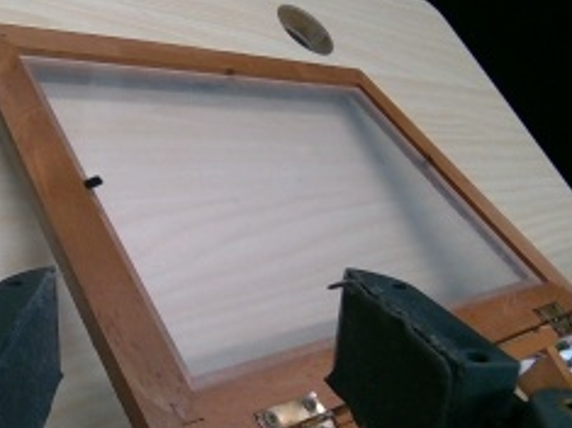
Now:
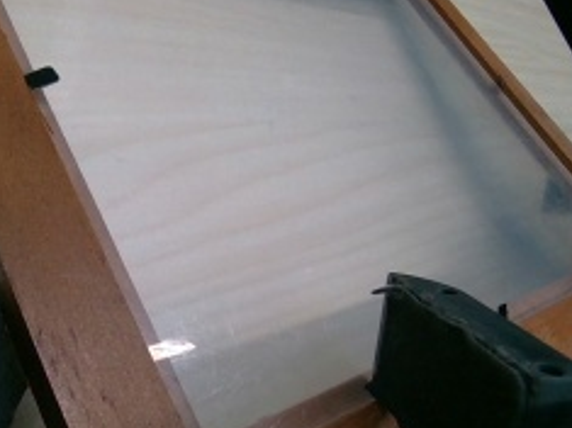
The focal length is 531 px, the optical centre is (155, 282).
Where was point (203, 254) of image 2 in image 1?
[199, 288]
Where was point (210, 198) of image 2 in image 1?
[204, 251]
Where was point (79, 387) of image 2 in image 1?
[120, 340]
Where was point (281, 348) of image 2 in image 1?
[257, 352]
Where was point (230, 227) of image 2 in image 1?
[218, 270]
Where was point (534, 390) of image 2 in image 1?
on the gripper
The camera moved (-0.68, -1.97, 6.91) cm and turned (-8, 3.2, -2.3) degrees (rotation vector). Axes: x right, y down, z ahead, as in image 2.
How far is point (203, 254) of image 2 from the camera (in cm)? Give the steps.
Same point in image 1: (199, 288)
Lens distortion: small
Without the rotation = (199, 288) rotated by (8, -3.2, 2.3) degrees = (171, 215)
Shift in y = 215 - 254 = -39 px
Pixels from centre = 215 - 282 = -67 px
Depth = (focal length * move down - pixels from centre * move ahead) / shift = (531 * (-1.97) - (-67) * 6.91) / (-39) = (-1046.07 - (-462.97)) / (-39) = -583.1 / (-39) = 15.0 cm
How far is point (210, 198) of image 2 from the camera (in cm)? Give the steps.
Same point in image 1: (204, 251)
Lens distortion: small
Without the rotation = (204, 251) rotated by (8, -3.2, 2.3) degrees = (178, 177)
Shift in x = 178 - 210 = -32 px
Pixels from centre = 178 - 155 = 23 px
Depth = (focal length * move right - pixels from centre * move ahead) / shift = (531 * (-0.68) - 23 * 6.91) / (-32) = (-361.08 - 158.93) / (-32) = -520.01 / (-32) = 16.3 cm
